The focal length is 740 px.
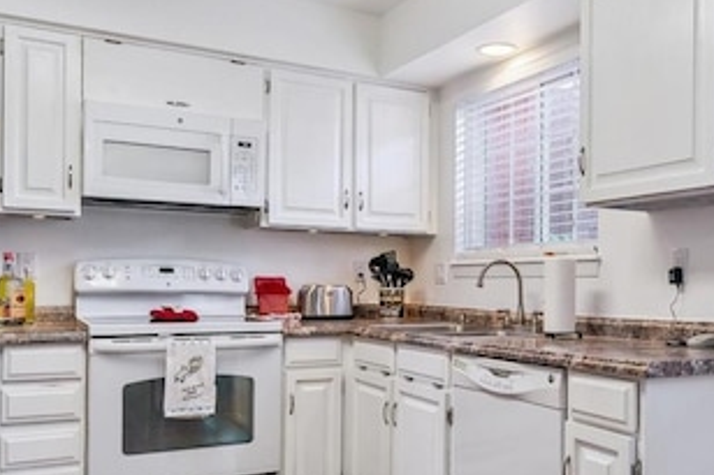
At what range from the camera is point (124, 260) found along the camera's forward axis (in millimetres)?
3564

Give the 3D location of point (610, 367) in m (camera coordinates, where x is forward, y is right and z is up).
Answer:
(1.82, 0.65, -0.33)

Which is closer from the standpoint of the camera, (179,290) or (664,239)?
(664,239)

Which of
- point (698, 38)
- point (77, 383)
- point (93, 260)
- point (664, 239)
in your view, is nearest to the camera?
point (698, 38)

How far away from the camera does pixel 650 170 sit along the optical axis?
216 cm

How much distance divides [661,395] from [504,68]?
6.86ft

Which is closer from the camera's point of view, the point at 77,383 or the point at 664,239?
the point at 664,239

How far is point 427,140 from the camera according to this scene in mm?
4004

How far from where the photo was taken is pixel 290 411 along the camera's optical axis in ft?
10.8

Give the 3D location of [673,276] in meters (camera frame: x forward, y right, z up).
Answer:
(2.38, 1.06, -0.13)

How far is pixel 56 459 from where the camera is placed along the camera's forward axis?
2927 mm

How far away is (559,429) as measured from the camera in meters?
2.02

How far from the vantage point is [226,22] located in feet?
11.8

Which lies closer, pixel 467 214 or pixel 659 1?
pixel 659 1

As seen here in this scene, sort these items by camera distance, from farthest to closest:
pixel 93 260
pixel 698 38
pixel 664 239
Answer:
1. pixel 93 260
2. pixel 664 239
3. pixel 698 38

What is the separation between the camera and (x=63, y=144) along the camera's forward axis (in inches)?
129

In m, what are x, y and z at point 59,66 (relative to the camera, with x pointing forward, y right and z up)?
(3.31, -1.22, 0.70)

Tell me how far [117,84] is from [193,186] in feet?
1.74

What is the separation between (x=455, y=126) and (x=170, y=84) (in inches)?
55.1

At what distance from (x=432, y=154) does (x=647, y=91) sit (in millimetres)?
1894

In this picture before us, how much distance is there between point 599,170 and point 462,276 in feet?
4.71

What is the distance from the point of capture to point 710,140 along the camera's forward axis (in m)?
1.96

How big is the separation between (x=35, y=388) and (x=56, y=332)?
0.22m
